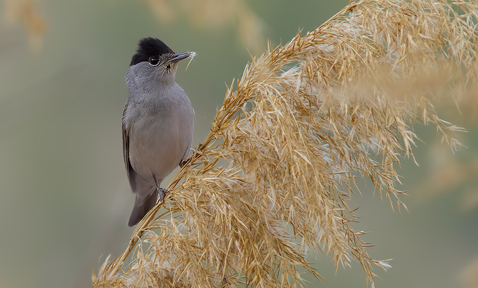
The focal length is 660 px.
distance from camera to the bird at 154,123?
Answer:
Roughly 0.458 m.
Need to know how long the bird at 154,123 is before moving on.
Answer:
Roughly 0.128 m.
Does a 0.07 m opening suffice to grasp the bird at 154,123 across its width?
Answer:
Yes.
